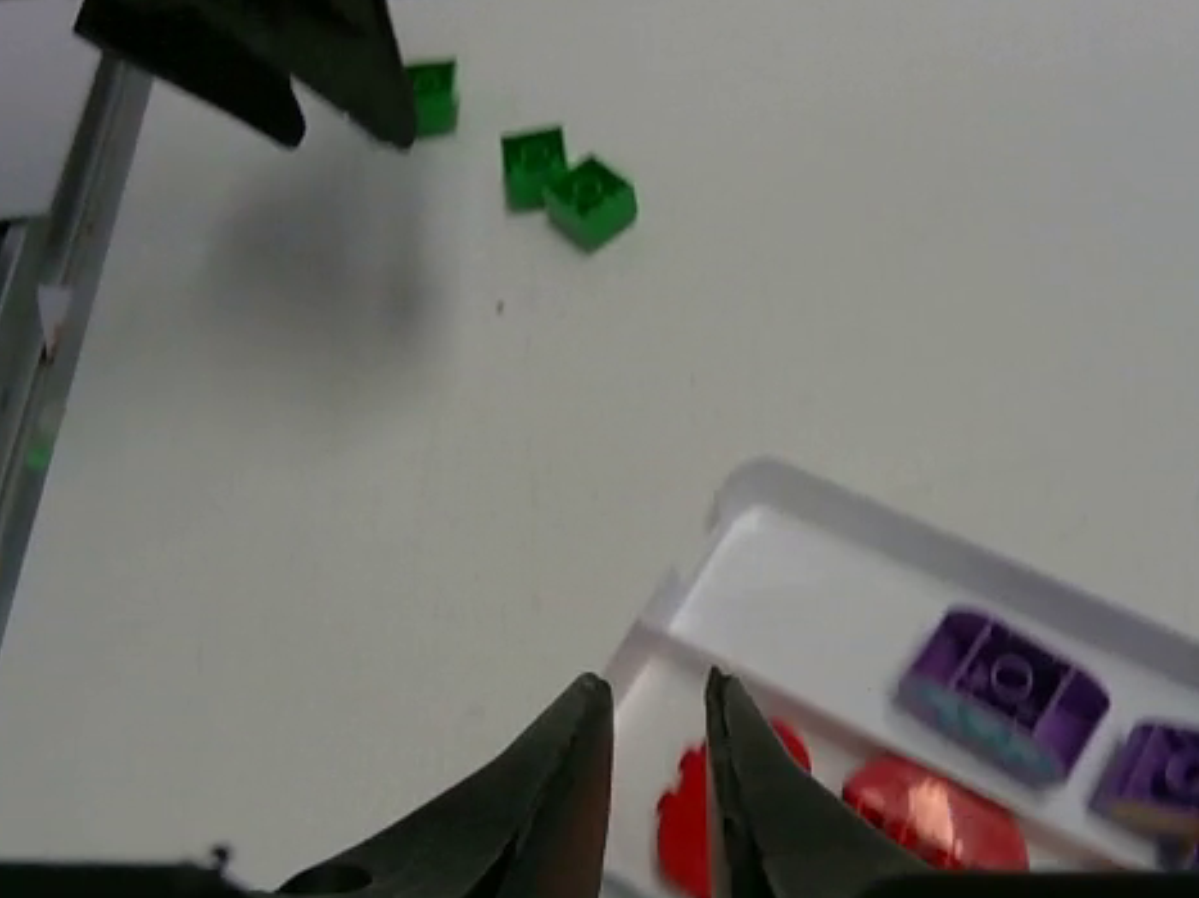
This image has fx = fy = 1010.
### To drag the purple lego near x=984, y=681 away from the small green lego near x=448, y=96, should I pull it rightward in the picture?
Yes

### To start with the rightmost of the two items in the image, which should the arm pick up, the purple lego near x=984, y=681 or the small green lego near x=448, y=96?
The purple lego

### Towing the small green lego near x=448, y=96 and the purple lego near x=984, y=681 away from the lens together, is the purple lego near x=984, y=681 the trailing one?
Yes

